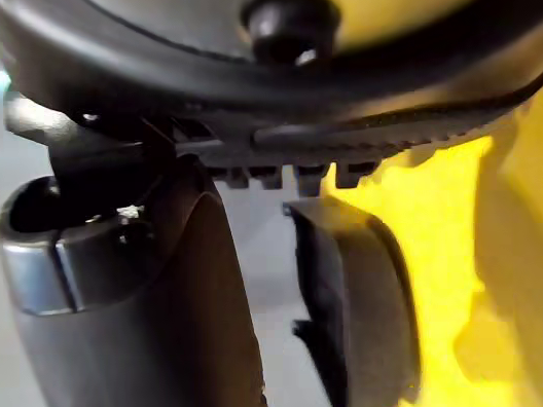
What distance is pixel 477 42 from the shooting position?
0.055m

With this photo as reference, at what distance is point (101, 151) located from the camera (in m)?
0.065

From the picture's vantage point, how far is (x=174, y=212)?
59 mm

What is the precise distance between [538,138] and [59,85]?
116mm

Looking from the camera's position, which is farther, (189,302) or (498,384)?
(498,384)

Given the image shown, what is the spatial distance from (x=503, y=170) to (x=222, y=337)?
0.313ft

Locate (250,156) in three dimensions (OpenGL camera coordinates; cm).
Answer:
(-0.5, 1.2, -8.0)

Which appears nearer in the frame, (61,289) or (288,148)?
(61,289)

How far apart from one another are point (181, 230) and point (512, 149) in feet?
0.315

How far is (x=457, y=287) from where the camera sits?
0.126m

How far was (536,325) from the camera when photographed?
9.5cm

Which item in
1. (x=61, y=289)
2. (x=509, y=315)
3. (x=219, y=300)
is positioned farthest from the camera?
(x=509, y=315)

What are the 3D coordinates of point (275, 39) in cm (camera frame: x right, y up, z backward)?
(0.1, 2.6, -5.1)

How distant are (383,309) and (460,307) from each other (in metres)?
0.046

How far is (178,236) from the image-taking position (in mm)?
59

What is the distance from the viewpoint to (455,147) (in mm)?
114

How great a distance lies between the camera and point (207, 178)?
0.251ft

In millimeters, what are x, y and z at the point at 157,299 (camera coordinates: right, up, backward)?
(-20, -17, -54)

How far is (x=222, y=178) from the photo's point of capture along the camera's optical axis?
98 millimetres

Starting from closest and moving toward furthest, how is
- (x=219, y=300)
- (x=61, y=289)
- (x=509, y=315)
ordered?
(x=61, y=289), (x=219, y=300), (x=509, y=315)

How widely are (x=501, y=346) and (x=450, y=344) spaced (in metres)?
0.030

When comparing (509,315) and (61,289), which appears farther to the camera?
(509,315)
